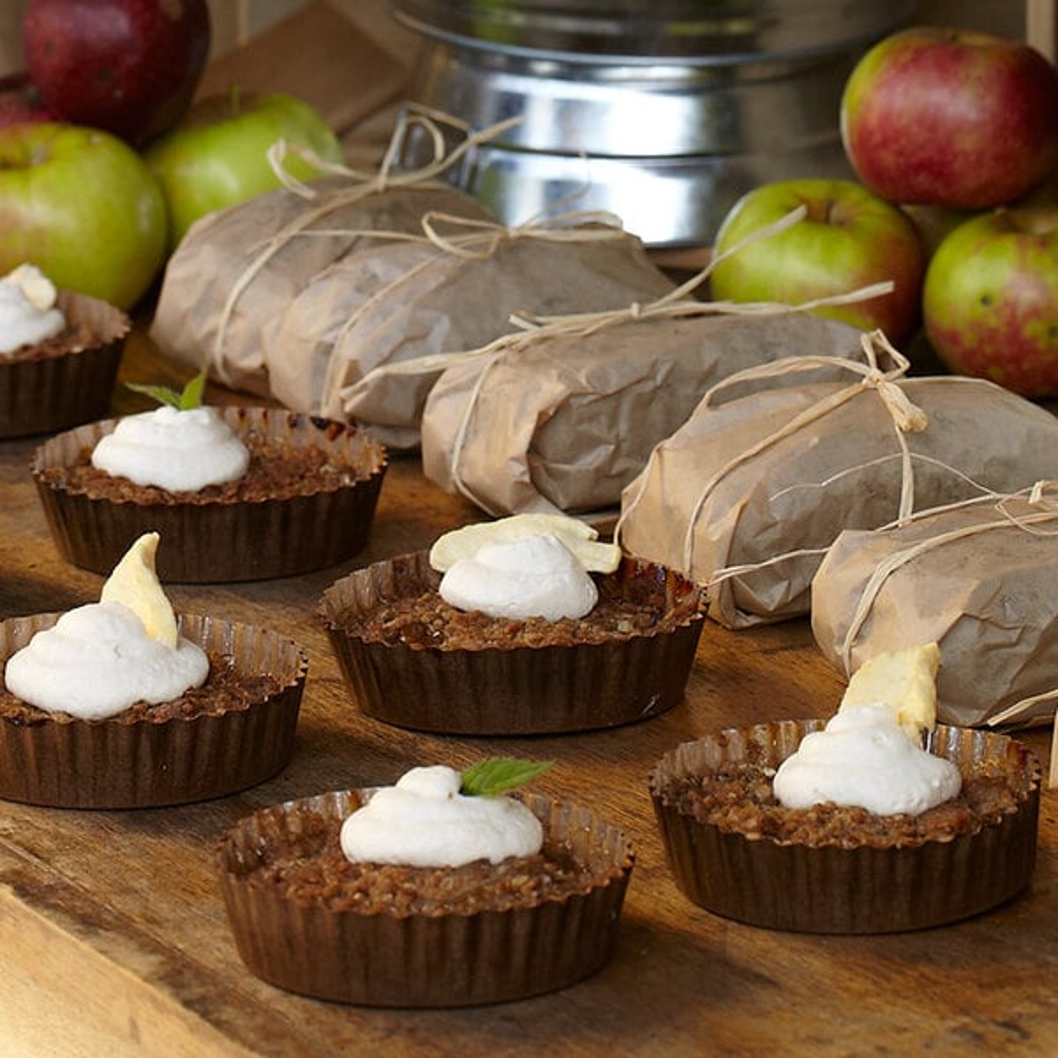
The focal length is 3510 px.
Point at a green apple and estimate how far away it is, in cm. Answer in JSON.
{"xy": [822, 253], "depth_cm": 125.0}
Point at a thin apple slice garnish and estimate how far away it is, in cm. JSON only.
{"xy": [143, 589], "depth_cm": 95.3}
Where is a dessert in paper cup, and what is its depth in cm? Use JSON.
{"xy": [424, 891], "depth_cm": 82.4}
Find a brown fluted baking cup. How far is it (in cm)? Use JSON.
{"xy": [424, 938], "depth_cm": 81.4}
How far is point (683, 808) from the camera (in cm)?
87.1
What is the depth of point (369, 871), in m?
0.832
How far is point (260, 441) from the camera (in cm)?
116.0
